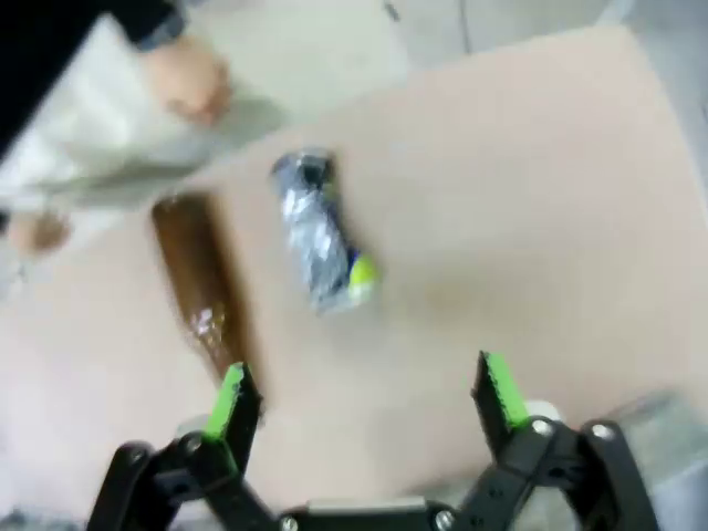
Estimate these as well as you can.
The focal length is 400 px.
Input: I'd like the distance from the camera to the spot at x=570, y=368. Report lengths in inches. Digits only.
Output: 11.3
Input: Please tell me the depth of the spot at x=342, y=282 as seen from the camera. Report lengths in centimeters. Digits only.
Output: 27.4
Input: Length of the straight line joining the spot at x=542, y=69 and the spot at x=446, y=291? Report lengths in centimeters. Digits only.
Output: 20.2
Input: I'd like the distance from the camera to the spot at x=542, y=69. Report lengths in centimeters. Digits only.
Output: 27.7
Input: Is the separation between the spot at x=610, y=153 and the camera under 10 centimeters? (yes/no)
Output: no
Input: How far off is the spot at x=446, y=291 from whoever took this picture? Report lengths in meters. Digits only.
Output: 0.305
